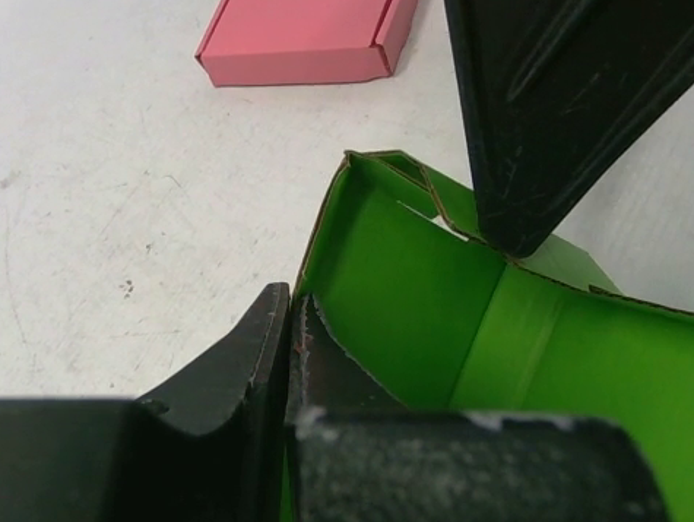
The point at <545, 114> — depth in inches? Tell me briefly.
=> It's 4.2 in away.
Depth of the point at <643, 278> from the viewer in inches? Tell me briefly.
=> The point at <643, 278> sits about 9.0 in away.
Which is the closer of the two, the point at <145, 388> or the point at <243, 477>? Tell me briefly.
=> The point at <243, 477>, by the look of it.
